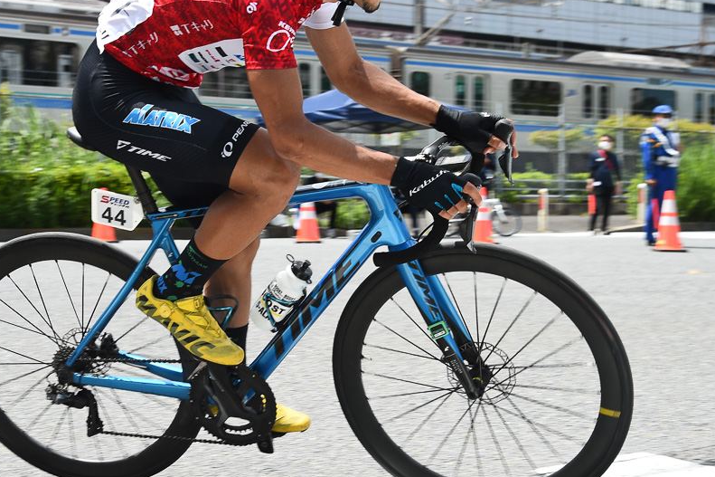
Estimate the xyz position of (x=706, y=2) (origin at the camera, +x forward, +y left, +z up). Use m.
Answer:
(66.58, -22.05, 14.95)

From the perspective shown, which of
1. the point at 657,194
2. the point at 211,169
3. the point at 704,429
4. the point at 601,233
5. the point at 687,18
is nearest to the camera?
the point at 211,169

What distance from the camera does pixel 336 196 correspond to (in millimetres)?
3038

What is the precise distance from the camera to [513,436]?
3.05 m

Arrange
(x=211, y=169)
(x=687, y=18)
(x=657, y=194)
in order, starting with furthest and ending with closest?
(x=687, y=18)
(x=657, y=194)
(x=211, y=169)

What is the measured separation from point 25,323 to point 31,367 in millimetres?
155

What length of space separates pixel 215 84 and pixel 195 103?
18848mm

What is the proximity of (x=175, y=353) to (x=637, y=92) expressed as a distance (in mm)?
29780

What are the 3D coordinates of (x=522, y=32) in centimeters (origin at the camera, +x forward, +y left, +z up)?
(5587, -880, 1105)

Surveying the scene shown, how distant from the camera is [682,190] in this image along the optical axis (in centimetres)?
2230

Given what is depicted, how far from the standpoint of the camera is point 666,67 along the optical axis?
32.4 meters

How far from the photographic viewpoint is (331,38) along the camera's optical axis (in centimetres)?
321

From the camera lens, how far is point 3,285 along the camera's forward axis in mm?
3388

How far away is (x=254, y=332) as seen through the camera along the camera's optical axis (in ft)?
10.5

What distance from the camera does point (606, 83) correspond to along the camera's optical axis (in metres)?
30.6

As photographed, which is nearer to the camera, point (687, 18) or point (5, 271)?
point (5, 271)

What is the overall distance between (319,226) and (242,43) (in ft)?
46.0

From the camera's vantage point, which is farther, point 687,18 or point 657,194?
point 687,18

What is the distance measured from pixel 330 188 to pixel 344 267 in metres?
0.24

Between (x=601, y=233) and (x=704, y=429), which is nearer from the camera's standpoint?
(x=704, y=429)

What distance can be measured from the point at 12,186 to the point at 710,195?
572 inches

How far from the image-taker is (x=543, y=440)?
294 centimetres

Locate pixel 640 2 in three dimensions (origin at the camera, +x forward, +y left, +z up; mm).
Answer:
(63410, -17091, 14283)
